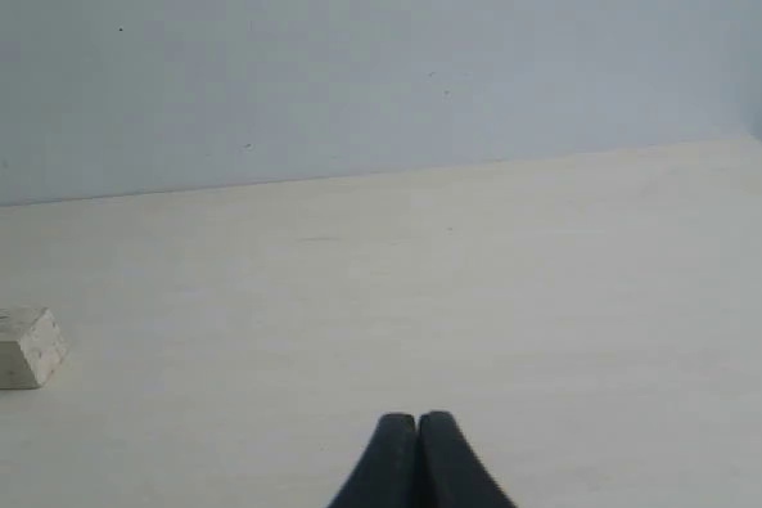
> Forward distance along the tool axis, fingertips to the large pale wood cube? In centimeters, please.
27.9 cm.
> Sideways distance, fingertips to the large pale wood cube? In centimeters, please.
24.4 cm left.
